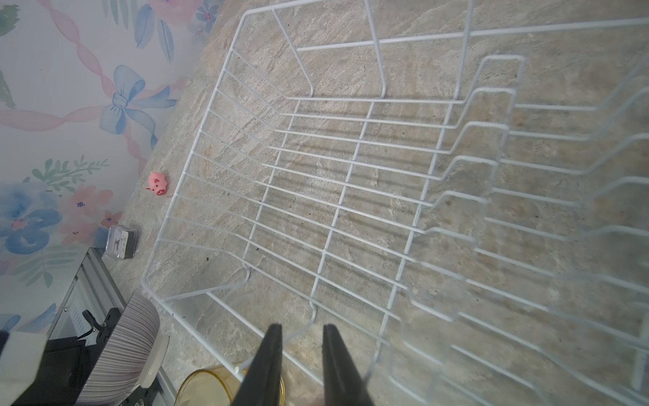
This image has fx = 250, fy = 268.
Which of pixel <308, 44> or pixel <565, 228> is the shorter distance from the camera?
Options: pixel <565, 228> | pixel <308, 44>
pixel <565, 228>
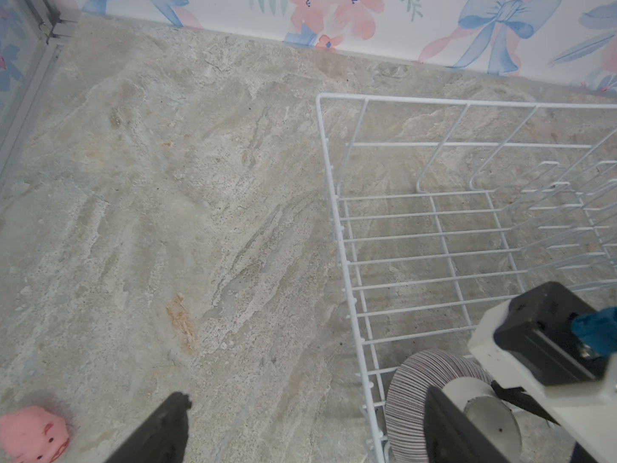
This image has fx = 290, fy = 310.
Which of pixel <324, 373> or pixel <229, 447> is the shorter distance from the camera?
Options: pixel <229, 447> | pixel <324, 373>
pixel <229, 447>
